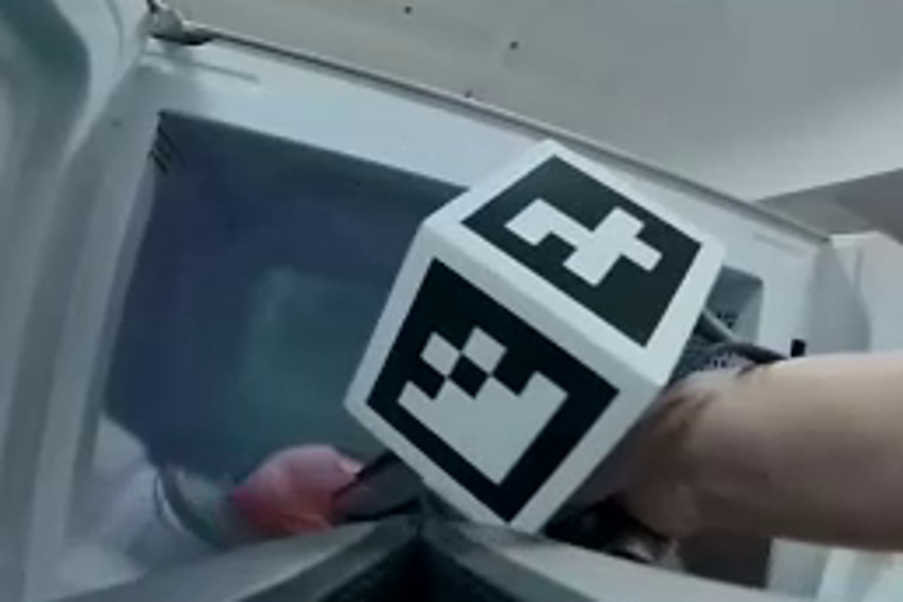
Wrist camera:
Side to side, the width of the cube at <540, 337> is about 6.1 cm.
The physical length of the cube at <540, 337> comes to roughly 9.9 cm.
